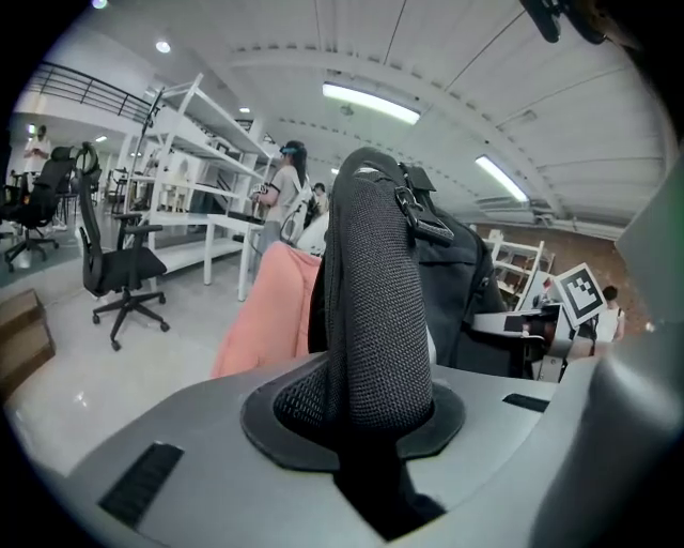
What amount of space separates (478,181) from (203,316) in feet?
15.747

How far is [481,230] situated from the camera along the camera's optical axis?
3694mm

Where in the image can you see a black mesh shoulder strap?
(377, 289)

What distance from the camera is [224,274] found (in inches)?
74.04

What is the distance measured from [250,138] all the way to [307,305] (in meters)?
2.663

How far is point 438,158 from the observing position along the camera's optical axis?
2.486 metres

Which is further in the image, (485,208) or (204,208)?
(485,208)

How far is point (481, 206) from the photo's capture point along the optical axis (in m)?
3.259

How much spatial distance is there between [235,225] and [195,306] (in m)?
0.855

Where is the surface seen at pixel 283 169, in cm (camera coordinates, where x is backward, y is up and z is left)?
(-105.9, 78.7, 46.3)

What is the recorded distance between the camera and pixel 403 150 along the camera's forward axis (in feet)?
8.824

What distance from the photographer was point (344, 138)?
289.4 cm

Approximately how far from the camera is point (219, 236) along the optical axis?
2735mm

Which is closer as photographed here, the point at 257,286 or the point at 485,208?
the point at 257,286

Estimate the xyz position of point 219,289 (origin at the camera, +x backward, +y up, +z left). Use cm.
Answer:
(-154.0, -17.9, 140.0)

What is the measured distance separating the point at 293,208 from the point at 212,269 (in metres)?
1.682

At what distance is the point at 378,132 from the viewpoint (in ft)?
7.744
